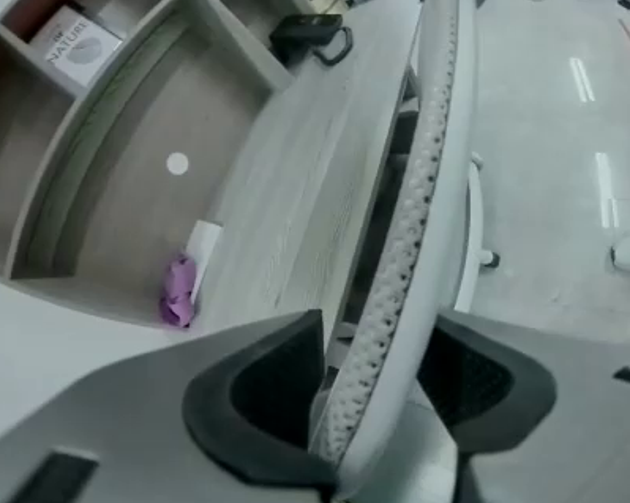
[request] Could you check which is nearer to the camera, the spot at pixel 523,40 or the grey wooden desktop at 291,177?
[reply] grey wooden desktop at 291,177
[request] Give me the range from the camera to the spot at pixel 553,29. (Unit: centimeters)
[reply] 53.3
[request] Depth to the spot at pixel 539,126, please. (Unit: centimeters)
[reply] 63.5
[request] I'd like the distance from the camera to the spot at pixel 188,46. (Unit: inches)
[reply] 16.7
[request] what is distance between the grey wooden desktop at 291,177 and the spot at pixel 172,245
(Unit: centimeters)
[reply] 35.5
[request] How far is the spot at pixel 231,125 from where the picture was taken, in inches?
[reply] 22.3
